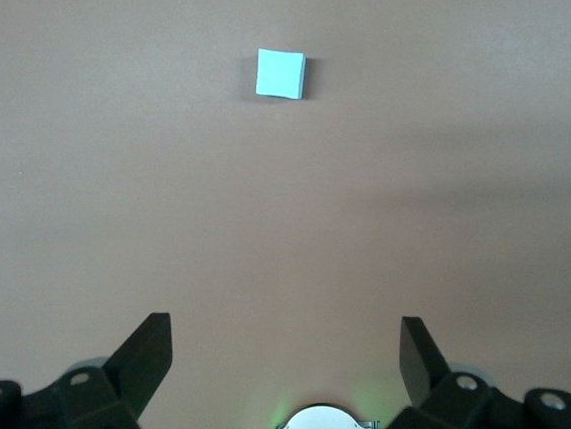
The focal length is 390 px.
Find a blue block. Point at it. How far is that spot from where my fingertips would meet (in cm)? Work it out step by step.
Where the fingertips would meet: pixel (286, 339), depth ≈ 16.4 cm
Blue block: pixel (279, 73), depth ≈ 53.6 cm
Ahead = object depth - fingertip depth = 53.6 - 16.4 = 37.2 cm
Right of the fingertips ≈ -3.2 cm
Down from the fingertips ≈ -22.5 cm
Total distance = √(ahead² + right² + down²) = √(37.2² + (-3.2)² + (-22.5)²) = 43.6 cm
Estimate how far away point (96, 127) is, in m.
0.61
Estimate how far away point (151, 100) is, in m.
0.59
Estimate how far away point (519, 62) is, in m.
0.56
